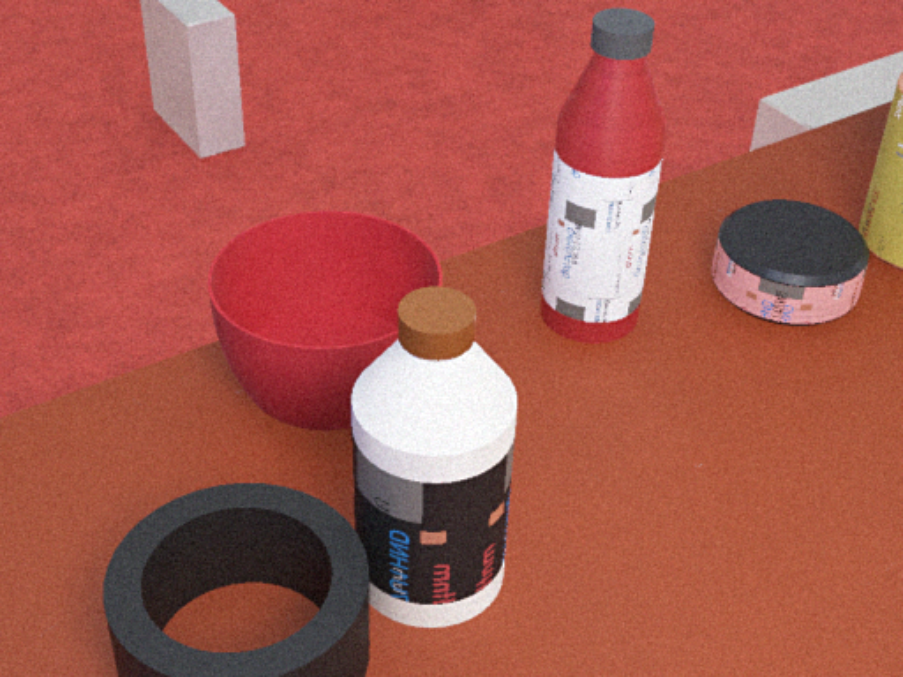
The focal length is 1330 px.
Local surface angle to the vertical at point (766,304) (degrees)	0°
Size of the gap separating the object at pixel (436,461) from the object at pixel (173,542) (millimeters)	5 mm
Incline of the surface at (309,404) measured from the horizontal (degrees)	75°
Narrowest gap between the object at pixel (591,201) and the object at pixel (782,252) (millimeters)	50 mm
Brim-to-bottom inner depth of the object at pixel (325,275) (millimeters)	56 mm
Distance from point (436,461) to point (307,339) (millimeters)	218 mm
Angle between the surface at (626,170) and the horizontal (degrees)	90°
